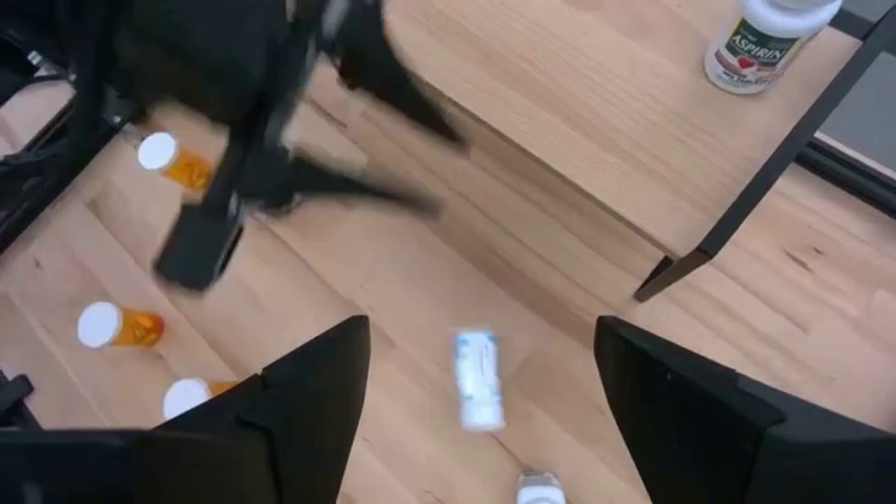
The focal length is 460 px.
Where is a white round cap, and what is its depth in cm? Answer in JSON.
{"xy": [101, 319], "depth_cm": 44.9}
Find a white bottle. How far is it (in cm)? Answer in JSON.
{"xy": [478, 403], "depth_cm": 38.4}
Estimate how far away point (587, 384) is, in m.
0.421
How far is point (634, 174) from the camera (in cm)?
31.2
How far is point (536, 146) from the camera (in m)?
0.330
